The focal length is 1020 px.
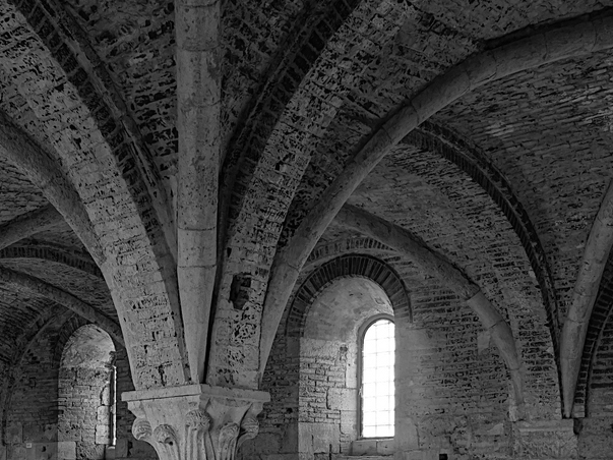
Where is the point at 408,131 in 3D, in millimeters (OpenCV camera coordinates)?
(709, -681, 7507)

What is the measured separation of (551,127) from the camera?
8.95 metres

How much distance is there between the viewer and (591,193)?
9.72m

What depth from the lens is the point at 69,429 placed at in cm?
1605

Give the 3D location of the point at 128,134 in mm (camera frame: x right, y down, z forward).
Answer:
(-1042, -550, 5990)

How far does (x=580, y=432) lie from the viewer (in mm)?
10596

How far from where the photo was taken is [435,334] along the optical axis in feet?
39.1

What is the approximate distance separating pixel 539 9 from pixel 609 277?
4202 millimetres

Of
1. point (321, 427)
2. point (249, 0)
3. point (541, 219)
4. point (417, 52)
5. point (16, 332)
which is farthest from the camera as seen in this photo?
point (16, 332)

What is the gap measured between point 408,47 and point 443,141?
2.20 meters

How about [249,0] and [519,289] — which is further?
[519,289]

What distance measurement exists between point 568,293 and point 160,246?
5.58m

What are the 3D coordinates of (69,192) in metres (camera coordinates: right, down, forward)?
(-1.60, -0.25, 6.85)

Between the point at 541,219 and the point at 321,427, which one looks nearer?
the point at 541,219

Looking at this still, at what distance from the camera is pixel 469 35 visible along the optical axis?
23.4ft

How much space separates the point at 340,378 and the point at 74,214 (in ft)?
23.5

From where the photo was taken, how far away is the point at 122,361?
15923 mm

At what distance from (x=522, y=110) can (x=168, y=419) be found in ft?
14.2

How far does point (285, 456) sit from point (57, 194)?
23.0ft

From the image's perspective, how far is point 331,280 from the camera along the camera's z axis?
42.3ft

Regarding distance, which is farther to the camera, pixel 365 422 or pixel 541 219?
pixel 365 422

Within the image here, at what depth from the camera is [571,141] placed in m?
9.13

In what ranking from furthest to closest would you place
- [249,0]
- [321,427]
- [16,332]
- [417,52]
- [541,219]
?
[16,332] → [321,427] → [541,219] → [417,52] → [249,0]
